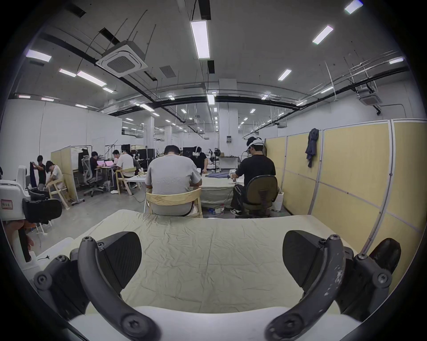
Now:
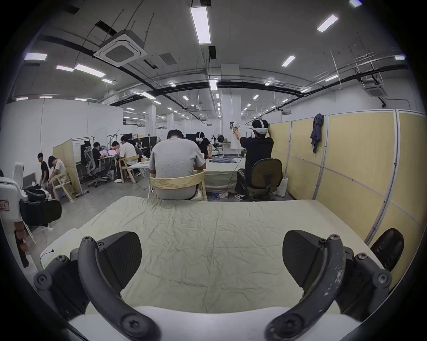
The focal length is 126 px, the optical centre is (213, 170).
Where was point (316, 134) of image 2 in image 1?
[311, 149]
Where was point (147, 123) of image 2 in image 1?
[145, 134]
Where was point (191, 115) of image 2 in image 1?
[188, 129]
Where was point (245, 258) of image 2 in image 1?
[239, 274]
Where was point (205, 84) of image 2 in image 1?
[203, 98]
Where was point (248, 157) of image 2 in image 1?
[244, 173]
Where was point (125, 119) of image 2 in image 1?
[123, 129]
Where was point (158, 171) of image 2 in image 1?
[154, 187]
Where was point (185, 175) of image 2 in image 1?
[181, 191]
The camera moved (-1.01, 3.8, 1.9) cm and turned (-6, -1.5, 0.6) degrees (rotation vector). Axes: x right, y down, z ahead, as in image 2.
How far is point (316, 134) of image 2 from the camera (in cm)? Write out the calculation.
Match in image 1: (311, 149)
Lens distortion: too large to triangulate
Depth ≈ 123.5 cm
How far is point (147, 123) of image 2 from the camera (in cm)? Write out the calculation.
Match in image 1: (145, 134)
Lens distortion: too large to triangulate
Depth ≈ 711.6 cm
